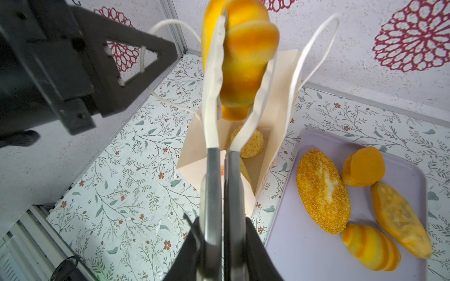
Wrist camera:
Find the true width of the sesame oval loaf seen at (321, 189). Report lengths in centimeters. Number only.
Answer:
9.4
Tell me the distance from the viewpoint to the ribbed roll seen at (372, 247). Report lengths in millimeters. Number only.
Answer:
286
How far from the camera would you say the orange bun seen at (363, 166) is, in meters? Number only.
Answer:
0.341
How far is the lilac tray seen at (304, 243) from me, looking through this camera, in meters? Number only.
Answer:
0.338
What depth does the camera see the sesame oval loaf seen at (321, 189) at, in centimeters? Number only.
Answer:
32.7
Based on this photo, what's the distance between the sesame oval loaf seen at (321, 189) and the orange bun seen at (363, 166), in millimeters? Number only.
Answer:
108
